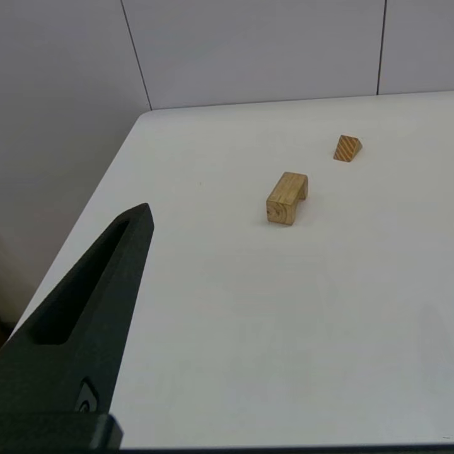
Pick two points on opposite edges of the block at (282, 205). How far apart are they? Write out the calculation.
Physical size ≈ 6.3 cm
Endpoints: (274, 222), (298, 174)
Size in the image = sqrt((298 - 274)^2 + (222 - 174)^2) = 54 px
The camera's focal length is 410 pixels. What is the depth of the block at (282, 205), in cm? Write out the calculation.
Distance = focal length * physical size / size in the image = 410 * 6.3 / 54 = 47.8 cm
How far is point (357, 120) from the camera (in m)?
0.644
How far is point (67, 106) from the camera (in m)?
0.723
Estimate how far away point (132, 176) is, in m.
0.554
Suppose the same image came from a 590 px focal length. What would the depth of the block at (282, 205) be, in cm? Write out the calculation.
Distance = focal length * physical size / size in the image = 590 * 6.3 / 54 = 68.8 cm
